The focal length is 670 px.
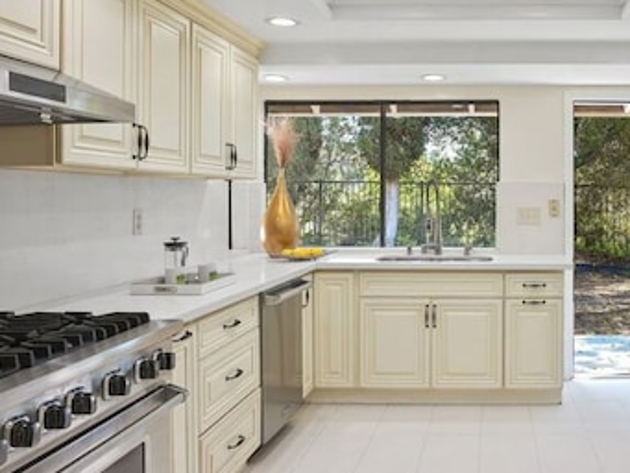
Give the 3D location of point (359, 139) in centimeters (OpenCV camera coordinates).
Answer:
(34, -73, 504)

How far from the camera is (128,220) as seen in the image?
320 cm

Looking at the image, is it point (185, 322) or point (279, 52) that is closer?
point (185, 322)

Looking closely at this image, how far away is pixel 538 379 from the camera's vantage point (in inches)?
158

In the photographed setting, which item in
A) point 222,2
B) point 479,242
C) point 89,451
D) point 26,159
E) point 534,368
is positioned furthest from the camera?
point 479,242

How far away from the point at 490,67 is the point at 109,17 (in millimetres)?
2356

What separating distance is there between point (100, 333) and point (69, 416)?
344 mm

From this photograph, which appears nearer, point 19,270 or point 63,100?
point 63,100

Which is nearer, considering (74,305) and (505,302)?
(74,305)

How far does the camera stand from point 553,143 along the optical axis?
4687 mm

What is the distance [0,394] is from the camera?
58.9 inches

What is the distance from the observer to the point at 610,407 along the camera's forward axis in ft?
13.1

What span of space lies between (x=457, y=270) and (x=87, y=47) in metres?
2.48

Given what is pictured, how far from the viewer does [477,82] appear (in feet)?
15.2

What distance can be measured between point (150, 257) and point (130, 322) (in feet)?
4.22

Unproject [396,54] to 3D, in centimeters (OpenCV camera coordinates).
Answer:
(50, -112, 407)

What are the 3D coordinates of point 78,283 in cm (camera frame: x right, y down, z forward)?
(-94, 19, 287)

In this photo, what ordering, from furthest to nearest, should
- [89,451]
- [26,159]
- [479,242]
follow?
[479,242] > [26,159] > [89,451]

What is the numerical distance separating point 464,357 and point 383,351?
50 centimetres

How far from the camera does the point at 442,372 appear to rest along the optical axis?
4.13 m

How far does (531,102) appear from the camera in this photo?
4.71 m

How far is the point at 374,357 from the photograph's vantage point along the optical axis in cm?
420

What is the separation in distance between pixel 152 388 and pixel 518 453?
1998mm
